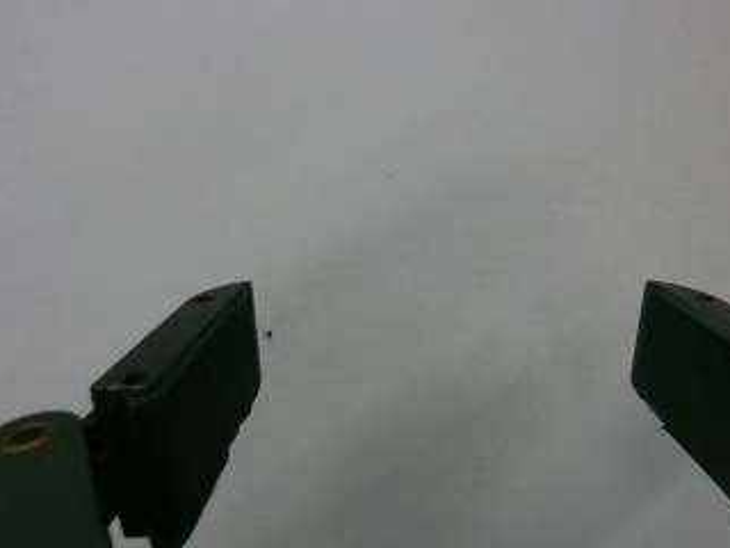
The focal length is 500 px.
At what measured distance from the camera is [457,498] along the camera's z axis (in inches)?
4.78

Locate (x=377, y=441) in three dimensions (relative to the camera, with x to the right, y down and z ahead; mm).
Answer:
(4, 45, 132)

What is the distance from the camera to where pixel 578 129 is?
0.170m

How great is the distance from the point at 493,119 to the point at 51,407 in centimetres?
17.4

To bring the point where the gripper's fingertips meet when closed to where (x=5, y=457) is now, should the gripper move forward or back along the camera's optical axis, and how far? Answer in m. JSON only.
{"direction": "back", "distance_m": 0.053}

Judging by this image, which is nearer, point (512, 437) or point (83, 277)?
point (512, 437)

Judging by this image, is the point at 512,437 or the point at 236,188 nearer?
the point at 512,437

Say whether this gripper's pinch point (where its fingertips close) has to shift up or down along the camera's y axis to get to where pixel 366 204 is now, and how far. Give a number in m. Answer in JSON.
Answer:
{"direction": "up", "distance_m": 0.032}

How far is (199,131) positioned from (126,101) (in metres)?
0.044

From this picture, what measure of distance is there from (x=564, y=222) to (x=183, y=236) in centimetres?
13.0

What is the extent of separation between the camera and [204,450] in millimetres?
75

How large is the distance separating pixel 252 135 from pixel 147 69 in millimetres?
74

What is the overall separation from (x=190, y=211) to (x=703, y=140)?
18.1 centimetres

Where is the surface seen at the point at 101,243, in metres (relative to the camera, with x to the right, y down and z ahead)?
(-0.094, -0.011, 0.186)

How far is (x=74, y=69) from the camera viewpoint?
242 mm

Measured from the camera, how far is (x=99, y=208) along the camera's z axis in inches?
7.67

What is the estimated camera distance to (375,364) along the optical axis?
0.469ft

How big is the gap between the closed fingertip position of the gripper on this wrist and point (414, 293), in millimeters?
40

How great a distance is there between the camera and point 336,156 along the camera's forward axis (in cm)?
18.5

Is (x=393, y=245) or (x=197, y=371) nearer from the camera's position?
(x=197, y=371)

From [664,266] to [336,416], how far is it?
0.105 metres

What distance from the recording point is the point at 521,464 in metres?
0.122

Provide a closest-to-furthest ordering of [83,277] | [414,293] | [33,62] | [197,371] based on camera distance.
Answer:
1. [197,371]
2. [414,293]
3. [83,277]
4. [33,62]

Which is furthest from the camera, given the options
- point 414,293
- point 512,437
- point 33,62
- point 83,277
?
point 33,62

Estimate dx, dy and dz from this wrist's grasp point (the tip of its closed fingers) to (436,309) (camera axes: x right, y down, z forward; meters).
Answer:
(0.002, 0.003, 0.035)

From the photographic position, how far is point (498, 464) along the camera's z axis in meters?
0.123

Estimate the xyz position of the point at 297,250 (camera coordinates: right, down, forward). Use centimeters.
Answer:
(-2.2, -0.8, 16.8)
